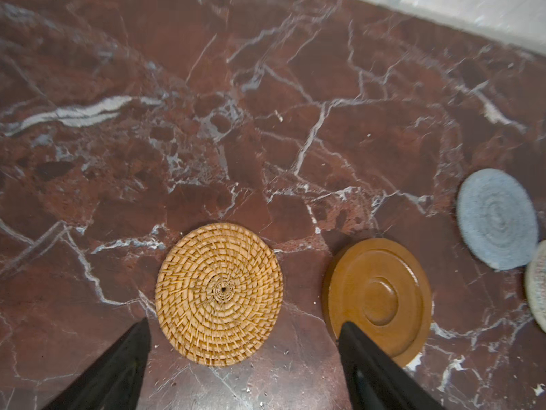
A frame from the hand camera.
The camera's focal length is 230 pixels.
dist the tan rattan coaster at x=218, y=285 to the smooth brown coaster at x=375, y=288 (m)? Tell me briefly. The distance is about 0.147m.
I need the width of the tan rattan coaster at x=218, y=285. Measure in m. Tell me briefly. I'd say 0.105m.
